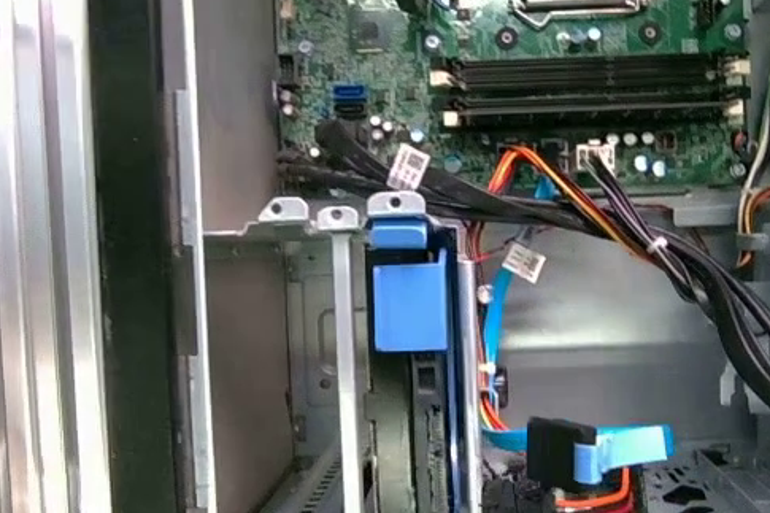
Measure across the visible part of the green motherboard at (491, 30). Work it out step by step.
True size ~ 24.4 cm
Opposite edges: (277, 30), (745, 30)
Size in pixels = 745 - 277 = 468 px
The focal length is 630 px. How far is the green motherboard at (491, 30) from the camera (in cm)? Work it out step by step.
Depth = focal length * true size / size in pixels = 630 * 24.4 / 468 = 32.8 cm
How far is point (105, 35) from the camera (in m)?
0.171
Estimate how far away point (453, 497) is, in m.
0.201
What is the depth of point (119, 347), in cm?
17.3
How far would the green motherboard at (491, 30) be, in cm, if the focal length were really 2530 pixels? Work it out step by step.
Depth = focal length * true size / size in pixels = 2530 * 24.4 / 468 = 131.9 cm
